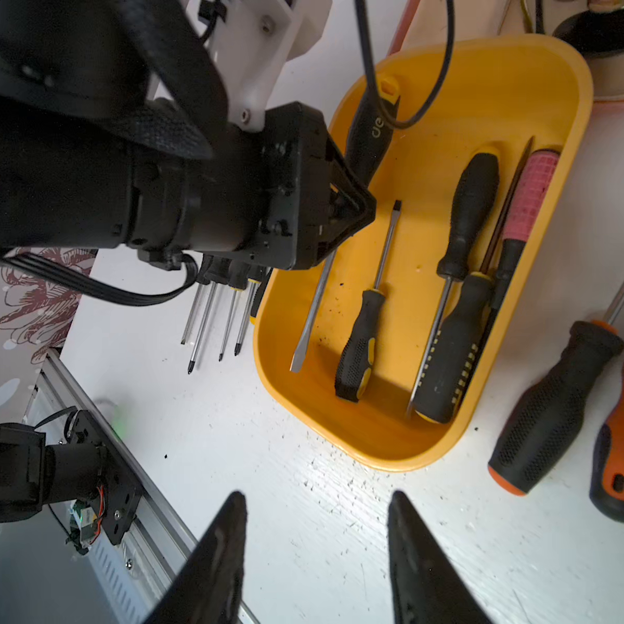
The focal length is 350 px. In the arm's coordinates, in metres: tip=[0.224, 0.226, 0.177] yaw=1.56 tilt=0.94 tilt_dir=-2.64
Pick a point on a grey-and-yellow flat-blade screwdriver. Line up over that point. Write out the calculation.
Grey-and-yellow flat-blade screwdriver: at (474, 198)
Spot straight below the gripper: (457, 465)
Gap right in the picture: about 0.036 m
Gap up in the picture: about 0.157 m
Picture right, in the arm's axes = (cos(yaw), sin(yaw)) = (cos(1.56), sin(1.56)) = (0.011, 1.000)
Picture up, in the arm's axes = (-sin(yaw), cos(yaw)) = (-1.000, 0.011)
Move = gap right * picture right + gap up * picture up = 0.036 * (0.011, 1.000) + 0.157 * (-1.000, 0.011) = (-0.157, 0.038) m
Target = tip + move = (0.224, 0.226) + (-0.157, 0.038) = (0.067, 0.264) m
Length of the move = sqrt((-0.157)^2 + 0.038^2) = 0.162 m
Lined up before the move (within 0.02 m)? 0.162 >= 0.02, so no
